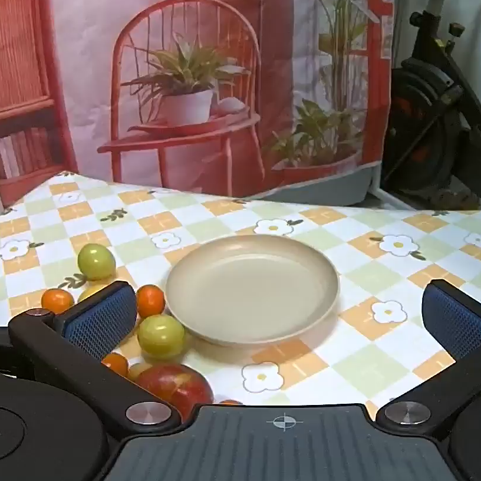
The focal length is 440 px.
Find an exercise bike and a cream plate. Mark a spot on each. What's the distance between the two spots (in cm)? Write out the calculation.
Exercise bike: at (441, 137), depth ≈ 143.1 cm
Cream plate: at (251, 289), depth ≈ 50.6 cm
Offset in the image plane ≈ 64.8 cm
Depth offset = 143.1 − 50.6 = 92.5 cm
Straight-line distance = √(offset in the image plane² + depth offset²) = √(64.8² + 92.5²) = 112.9 cm
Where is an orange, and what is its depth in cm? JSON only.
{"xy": [150, 299], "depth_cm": 44.8}
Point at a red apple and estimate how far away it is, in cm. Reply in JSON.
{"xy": [183, 387], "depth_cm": 31.4}
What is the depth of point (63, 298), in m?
0.443
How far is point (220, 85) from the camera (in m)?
1.148
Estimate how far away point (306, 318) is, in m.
0.459
